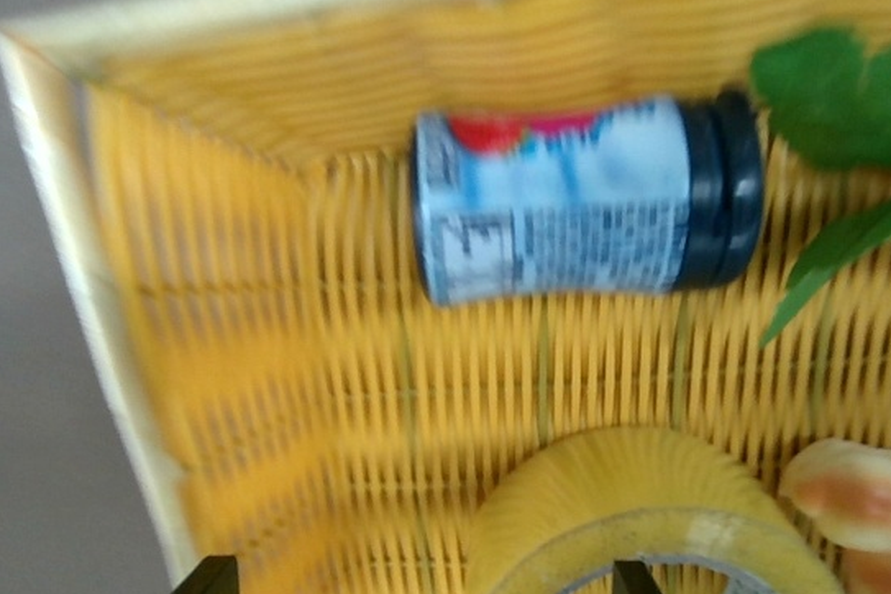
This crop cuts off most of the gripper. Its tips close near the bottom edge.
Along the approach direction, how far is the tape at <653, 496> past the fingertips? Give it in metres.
0.009 m

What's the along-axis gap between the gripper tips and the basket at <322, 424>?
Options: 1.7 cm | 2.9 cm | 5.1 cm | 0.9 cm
5.1 cm

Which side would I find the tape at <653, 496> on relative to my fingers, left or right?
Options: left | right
right

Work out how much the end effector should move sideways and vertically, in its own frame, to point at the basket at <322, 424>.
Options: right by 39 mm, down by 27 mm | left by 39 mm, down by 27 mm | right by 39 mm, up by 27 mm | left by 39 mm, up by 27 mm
left by 39 mm, up by 27 mm

